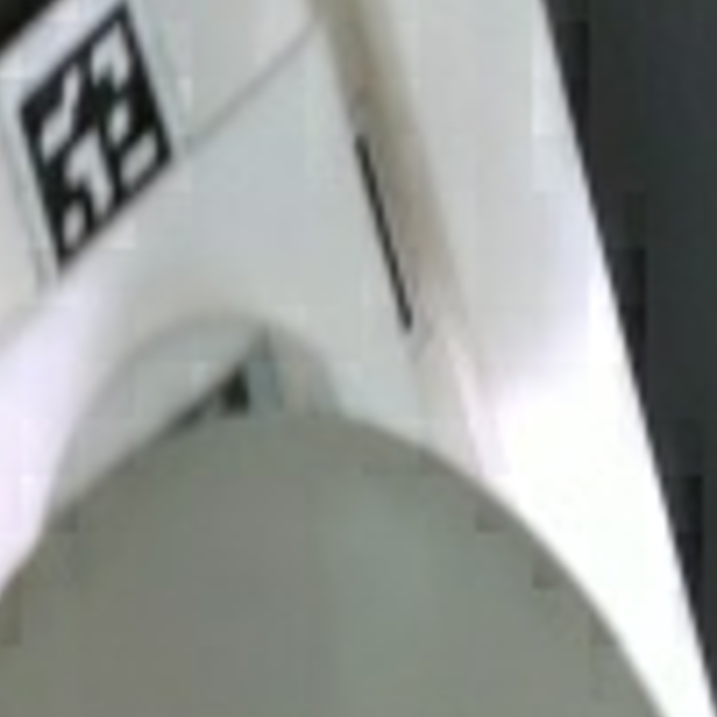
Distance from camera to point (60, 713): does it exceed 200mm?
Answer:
No.
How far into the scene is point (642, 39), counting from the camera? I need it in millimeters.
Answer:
209mm.
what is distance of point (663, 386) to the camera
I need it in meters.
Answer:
0.217m.
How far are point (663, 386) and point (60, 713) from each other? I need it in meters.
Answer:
0.167m.
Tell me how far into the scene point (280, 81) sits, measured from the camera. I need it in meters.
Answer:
0.133m.
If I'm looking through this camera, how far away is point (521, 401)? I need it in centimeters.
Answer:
17.8cm.
